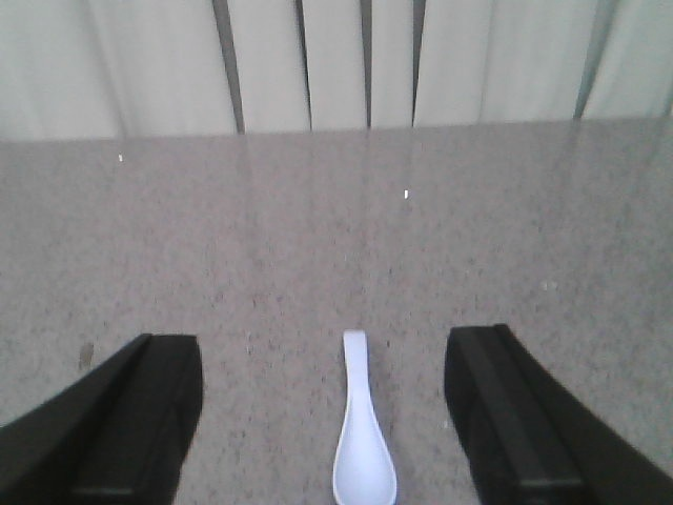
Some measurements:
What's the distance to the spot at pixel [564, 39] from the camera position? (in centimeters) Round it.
67 cm.
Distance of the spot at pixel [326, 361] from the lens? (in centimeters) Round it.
39 cm.
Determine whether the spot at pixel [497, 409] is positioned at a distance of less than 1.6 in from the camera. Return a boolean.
False
